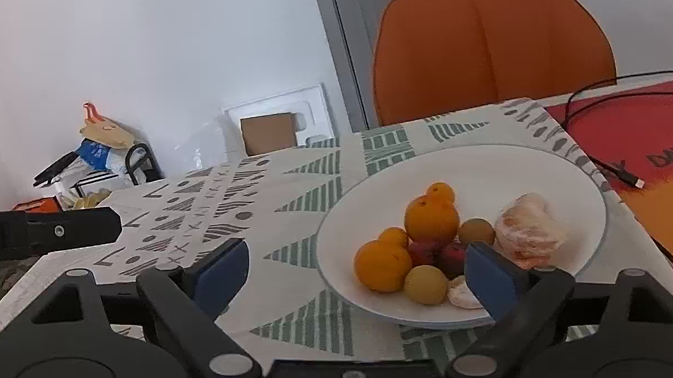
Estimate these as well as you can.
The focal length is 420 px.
[request] I need the width of the orange at (384,264). Use a full sentence.
[reply] A grasp on the orange at (384,264) requires a jaw opening of about 0.036 m.
[request] How far would I have to move to get from the white plate at (486,176) to the orange at (384,264) in a straight line? Use a full sentence.
[reply] The white plate at (486,176) and the orange at (384,264) sit about 0.134 m from each other.
[request] What's the camera depth reading for the orange at (384,264)? Use a full sentence.
[reply] The estimated depth of the orange at (384,264) from the camera is 0.257 m.
